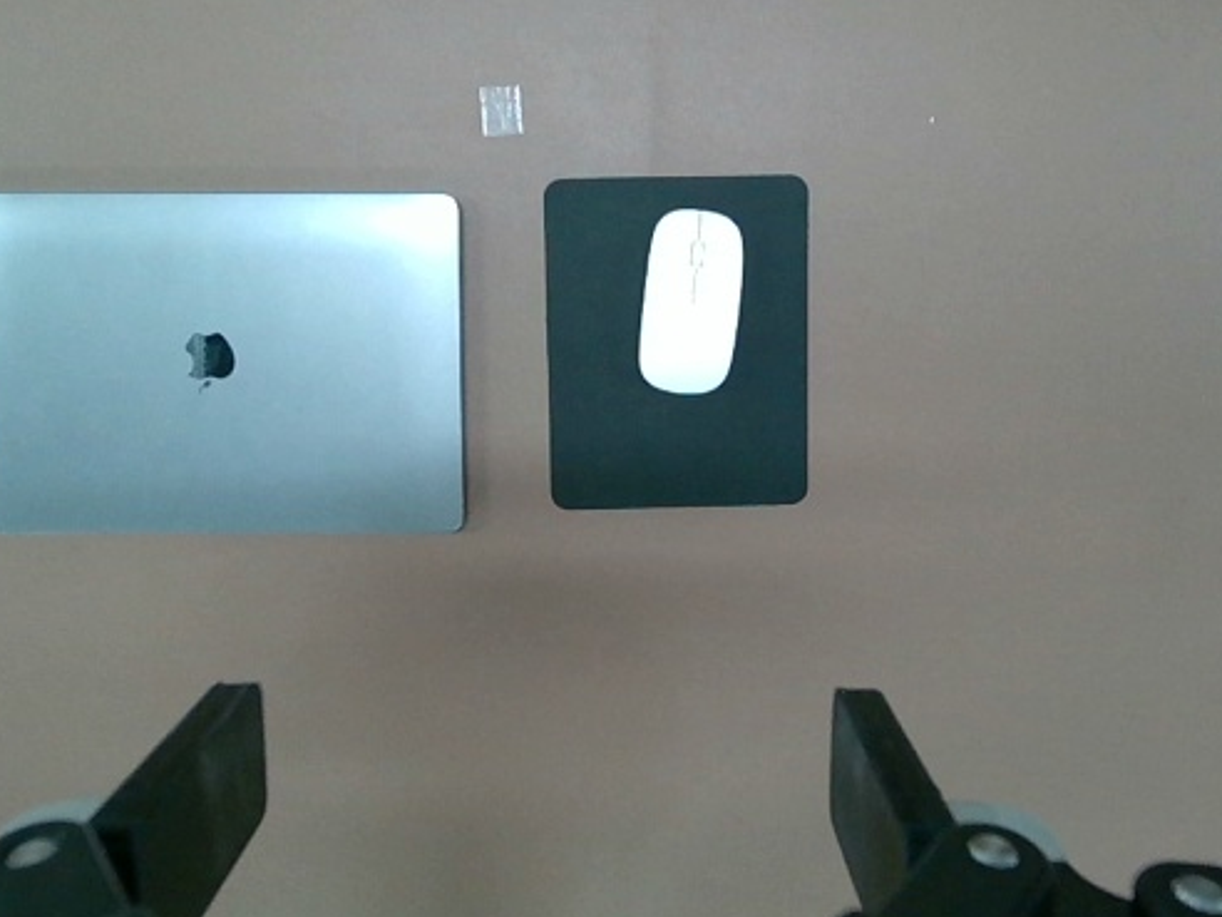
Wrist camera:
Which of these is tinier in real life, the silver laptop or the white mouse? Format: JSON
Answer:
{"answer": "white mouse"}
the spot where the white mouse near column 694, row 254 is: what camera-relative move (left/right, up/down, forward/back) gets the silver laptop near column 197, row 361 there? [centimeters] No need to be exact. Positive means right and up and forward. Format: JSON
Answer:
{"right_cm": 31, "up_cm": 7, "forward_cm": 1}
